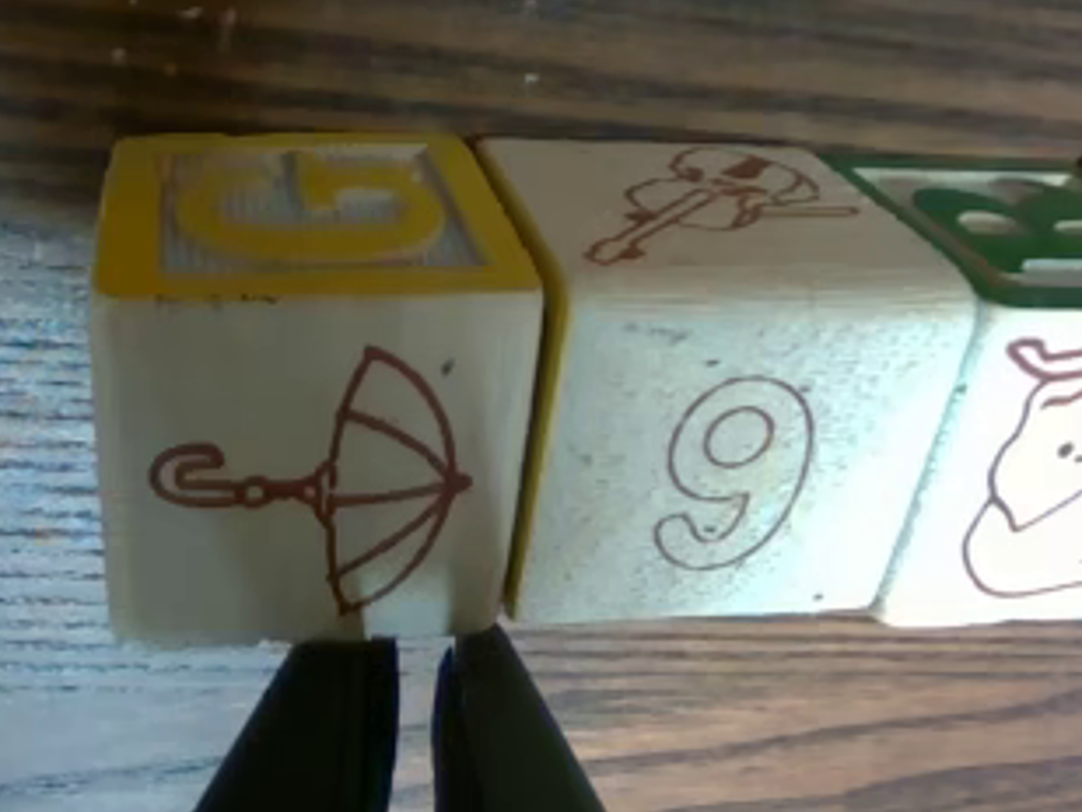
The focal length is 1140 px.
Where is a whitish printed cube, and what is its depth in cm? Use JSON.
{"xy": [313, 292], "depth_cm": 7.4}
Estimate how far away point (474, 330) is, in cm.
7.5
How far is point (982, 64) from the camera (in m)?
0.10
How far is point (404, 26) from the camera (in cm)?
9.5
